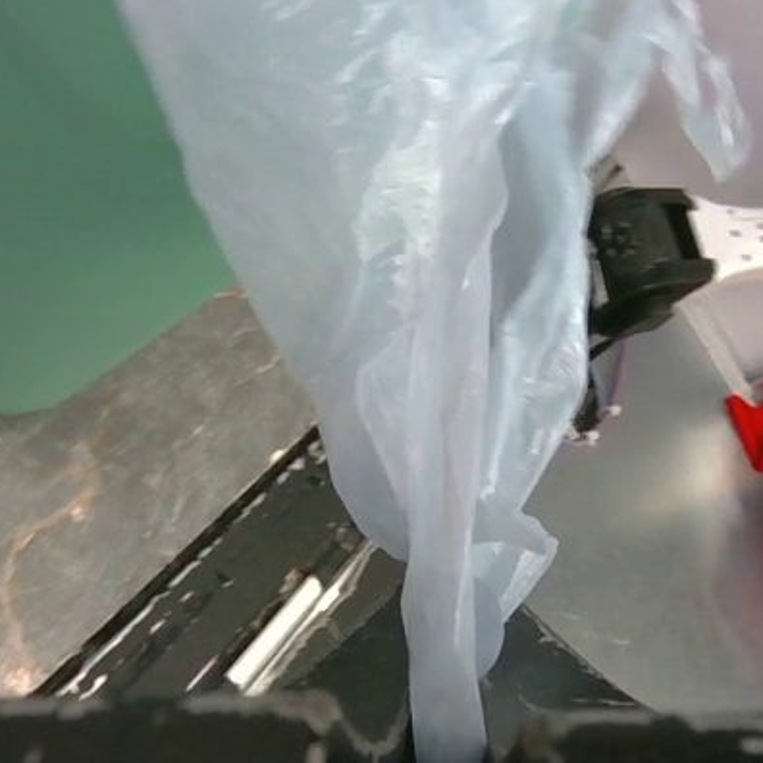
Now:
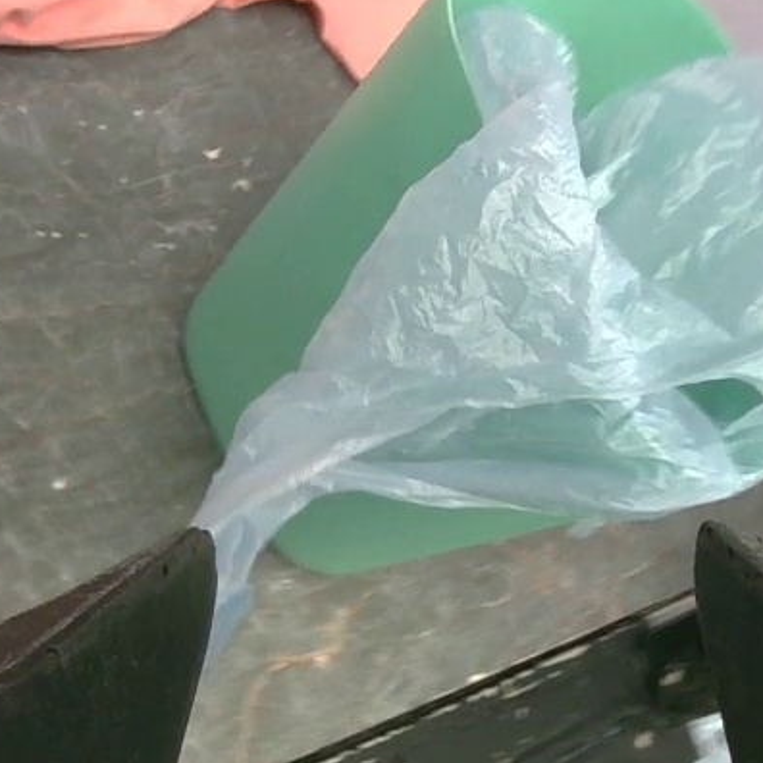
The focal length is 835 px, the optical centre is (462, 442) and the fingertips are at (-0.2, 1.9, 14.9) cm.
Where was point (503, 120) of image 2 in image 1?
out of view
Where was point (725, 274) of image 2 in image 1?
out of view
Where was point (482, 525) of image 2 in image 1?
[207, 274]
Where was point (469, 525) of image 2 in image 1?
[194, 280]
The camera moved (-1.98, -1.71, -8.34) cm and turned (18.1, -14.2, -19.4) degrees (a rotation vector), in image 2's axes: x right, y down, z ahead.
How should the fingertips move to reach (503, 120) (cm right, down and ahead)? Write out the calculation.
Same point in image 1: out of view, so can't triangulate
Estimated depth ≈ 22.1 cm
Right of the camera = (x - centre x) × depth / focal length = (503 - 462) × 22.1 / 835 = 1.1 cm
Down from the camera = (y - centre y) × depth / focal length = (120 - 442) × 22.1 / 835 = -8.5 cm
From the fingertips = (right, down, depth) - fingertips = (1.1, -8.5, 22.1) - (-0.2, 1.9, 14.9) = (1.3, -10.4, 7.2) cm
Would the fingertips close on that exact spot? no
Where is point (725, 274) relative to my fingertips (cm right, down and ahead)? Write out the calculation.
Same point in image 1: out of view, so can't triangulate
Estimated depth ≈ 28.3 cm
Right of the camera = (x - centre x) × depth / focal length = (725 - 462) × 28.3 / 835 = 8.9 cm
Down from the camera = (y - centre y) × depth / focal length = (274 - 442) × 28.3 / 835 = -5.7 cm
From the fingertips = (right, down, depth) - fingertips = (8.9, -5.7, 28.3) - (-0.2, 1.9, 14.9) = (9.1, -7.6, 13.4) cm
Would the fingertips close on that exact spot? no
